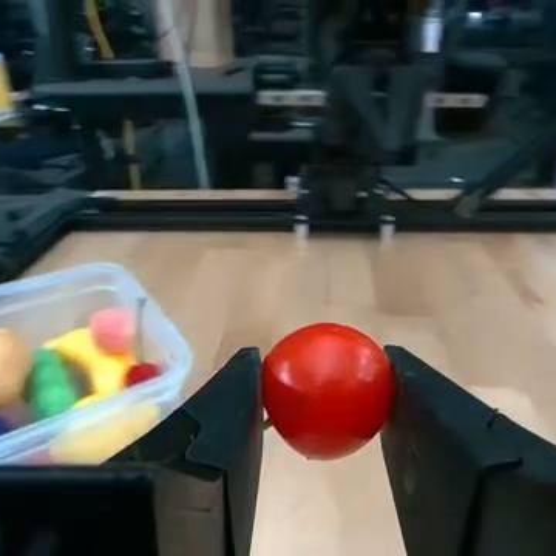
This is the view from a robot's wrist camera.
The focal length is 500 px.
The breadth of the small red tomato at pixel (328, 380) is about 2.3cm.
